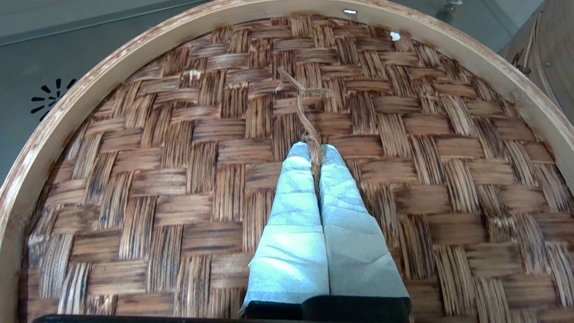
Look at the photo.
(1) Depth reading at the lid at (202,170)?
Solution: 14.2 cm
(2) Tell me if the spot at pixel (258,80) is nearer to the camera than 30 cm. (Y/N)
Solution: Y
(3) what is distance between the spot at pixel (3,155) and the lid at (202,170)
Solution: 46.4 cm
